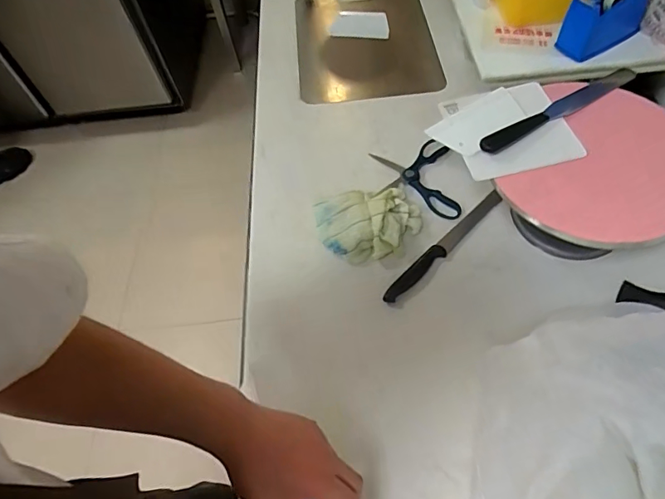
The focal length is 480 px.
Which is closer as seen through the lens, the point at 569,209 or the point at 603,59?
the point at 569,209

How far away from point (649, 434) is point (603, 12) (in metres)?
0.600

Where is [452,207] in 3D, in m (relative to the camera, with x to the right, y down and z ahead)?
(0.194, -0.069, 0.762)

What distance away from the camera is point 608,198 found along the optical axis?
591 millimetres

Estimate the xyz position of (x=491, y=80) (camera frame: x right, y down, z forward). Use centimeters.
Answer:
(25.1, -26.5, 72.8)

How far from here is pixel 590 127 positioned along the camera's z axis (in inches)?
25.47

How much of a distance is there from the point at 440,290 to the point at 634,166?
0.305m

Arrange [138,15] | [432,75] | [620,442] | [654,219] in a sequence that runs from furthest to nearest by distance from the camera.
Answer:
[138,15], [432,75], [654,219], [620,442]

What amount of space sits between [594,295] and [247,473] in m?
0.515

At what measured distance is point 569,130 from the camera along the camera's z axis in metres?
0.638

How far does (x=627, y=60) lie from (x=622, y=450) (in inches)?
23.30

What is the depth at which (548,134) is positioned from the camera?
0.645m

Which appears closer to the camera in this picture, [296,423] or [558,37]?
[296,423]

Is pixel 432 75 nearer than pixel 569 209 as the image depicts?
No

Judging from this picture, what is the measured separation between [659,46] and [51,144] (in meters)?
2.376

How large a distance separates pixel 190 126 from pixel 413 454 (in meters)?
2.071

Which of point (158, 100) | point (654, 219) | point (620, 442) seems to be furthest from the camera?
point (158, 100)

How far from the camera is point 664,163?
0.590m

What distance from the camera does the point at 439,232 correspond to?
2.435 feet

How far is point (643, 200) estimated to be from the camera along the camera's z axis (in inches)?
22.71

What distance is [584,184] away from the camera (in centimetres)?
60.4

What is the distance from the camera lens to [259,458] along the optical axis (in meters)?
0.450

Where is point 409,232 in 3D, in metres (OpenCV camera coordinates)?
(0.123, -0.027, 0.751)
